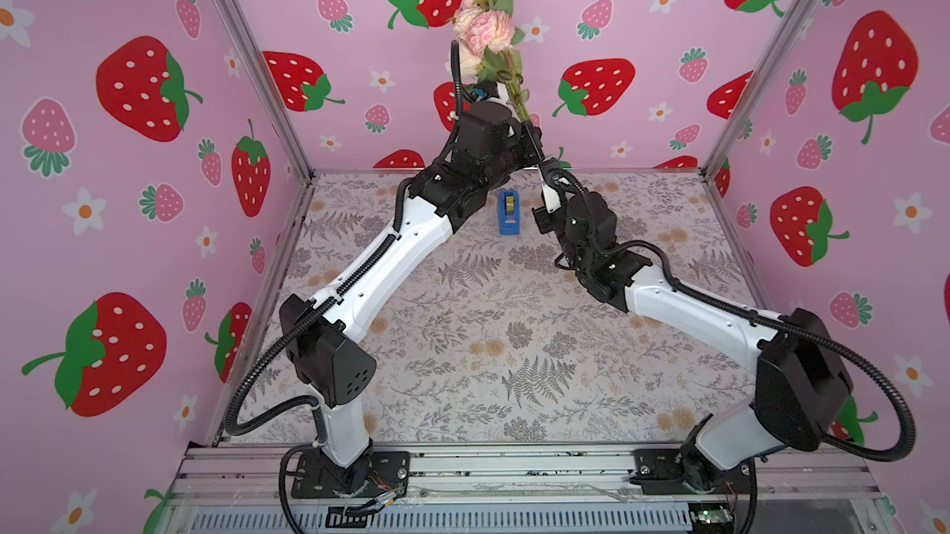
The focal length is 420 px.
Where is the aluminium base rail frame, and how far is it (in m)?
(212, 490), 0.738 m
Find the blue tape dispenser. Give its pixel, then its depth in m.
(510, 201), 1.085 m
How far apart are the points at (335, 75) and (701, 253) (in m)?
1.009
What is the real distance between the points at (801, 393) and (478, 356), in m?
0.580
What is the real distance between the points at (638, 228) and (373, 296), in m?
0.818
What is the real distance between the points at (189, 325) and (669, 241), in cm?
106.6
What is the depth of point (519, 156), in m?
0.646
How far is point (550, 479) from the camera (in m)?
0.755
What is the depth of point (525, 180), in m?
1.214
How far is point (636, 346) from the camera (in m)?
0.902
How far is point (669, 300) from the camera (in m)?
0.542
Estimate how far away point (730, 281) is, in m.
1.002
